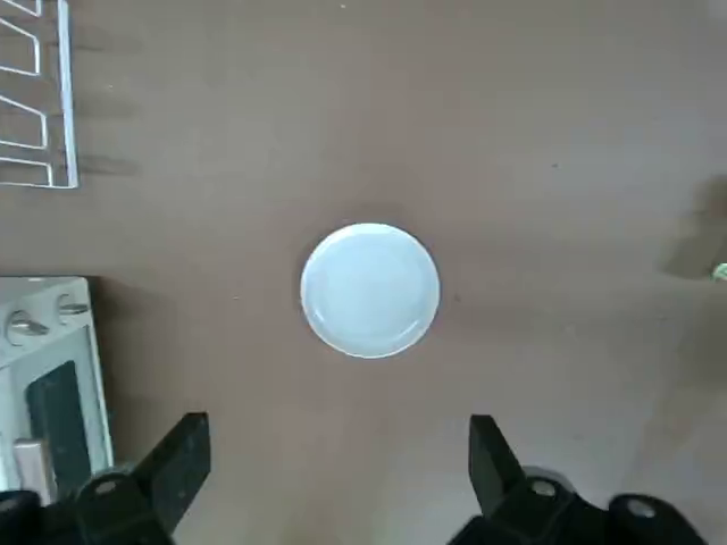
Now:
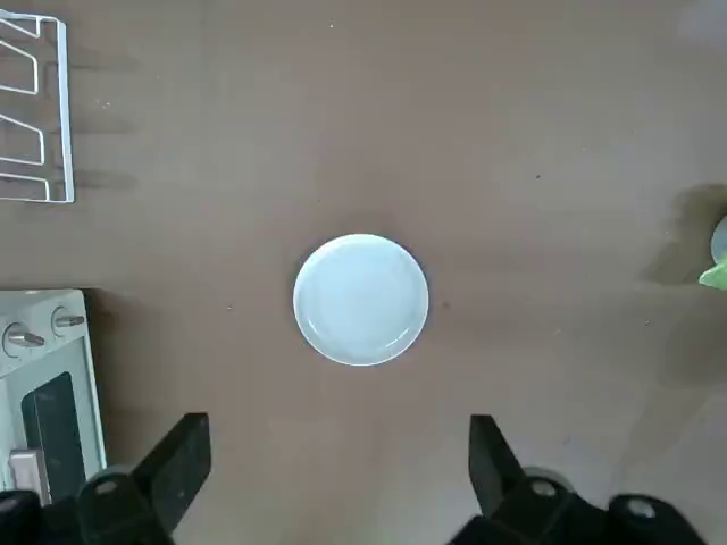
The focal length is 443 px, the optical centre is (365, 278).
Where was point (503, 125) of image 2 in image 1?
[519, 112]
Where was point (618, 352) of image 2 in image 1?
[631, 348]
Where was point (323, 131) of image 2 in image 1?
[332, 116]
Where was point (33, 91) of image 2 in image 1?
[34, 72]
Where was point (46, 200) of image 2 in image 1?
[48, 185]
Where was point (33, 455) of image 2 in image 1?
[37, 445]
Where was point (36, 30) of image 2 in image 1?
[37, 8]
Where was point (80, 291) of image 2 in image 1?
[83, 278]
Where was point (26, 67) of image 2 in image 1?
[27, 47]
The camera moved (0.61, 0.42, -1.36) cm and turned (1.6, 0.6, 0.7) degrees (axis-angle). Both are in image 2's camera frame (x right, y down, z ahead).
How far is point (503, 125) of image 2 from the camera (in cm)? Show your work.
In image 1: (519, 112)
Lens distortion: small
Without the rotation = (519, 112) rotated by (-1.6, -0.6, -0.7) degrees = (510, 125)
Disparity in x = 510 - 503 = 7 px, too small to triangulate
Depth by eye ≈ 58.7 cm
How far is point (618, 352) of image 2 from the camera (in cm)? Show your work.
In image 1: (631, 348)
Lens distortion: small
Without the rotation = (631, 348) rotated by (-1.6, -0.6, -0.7) degrees = (627, 357)
Disparity in x = 627 - 618 = 9 px, too small to triangulate
Depth by eye ≈ 64.5 cm
